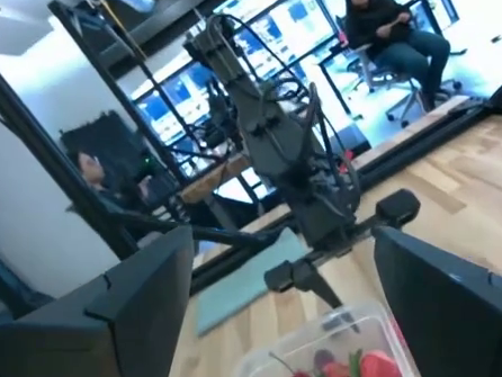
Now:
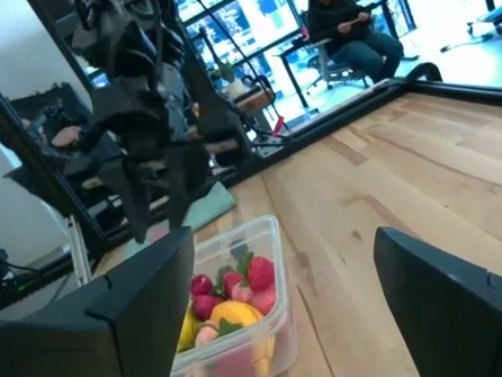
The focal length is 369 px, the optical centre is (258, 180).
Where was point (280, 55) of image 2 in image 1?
[319, 64]
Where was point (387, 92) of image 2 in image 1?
[468, 117]
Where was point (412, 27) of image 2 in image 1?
[455, 19]
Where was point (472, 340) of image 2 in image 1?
on the gripper
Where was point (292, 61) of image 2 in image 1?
[329, 66]
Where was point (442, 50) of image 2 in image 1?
[493, 40]
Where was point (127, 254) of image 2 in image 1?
[199, 310]
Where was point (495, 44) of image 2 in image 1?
out of view
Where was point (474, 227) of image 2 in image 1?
out of view
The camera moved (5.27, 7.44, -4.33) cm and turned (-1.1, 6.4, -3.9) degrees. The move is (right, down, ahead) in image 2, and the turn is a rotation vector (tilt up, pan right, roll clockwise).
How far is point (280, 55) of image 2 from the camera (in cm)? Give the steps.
Match in image 1: (319, 64)
Lens distortion: small
With the camera's turn undone = (319, 64) rotated by (1.1, -6.4, 3.9) degrees = (285, 61)
Shift in y = 61 - 55 = 6 px, too small to triangulate
Depth by eye ~ 381.5 cm
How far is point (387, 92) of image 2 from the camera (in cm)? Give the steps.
Match in image 1: (468, 117)
Lens distortion: small
With the camera's turn undone = (468, 117) rotated by (1.1, -6.4, 3.9) degrees = (421, 126)
Shift in x = 421 - 387 = 34 px
Pixels from centre = 421 - 258 = 163 px
Depth = (focal length * move right - pixels from centre * move ahead) / shift = (369 * 5.27 - 163 * (-4.33)) / 34 = (1944.63 - (-705.79)) / 34 = 2650.42 / 34 = 78.0 cm
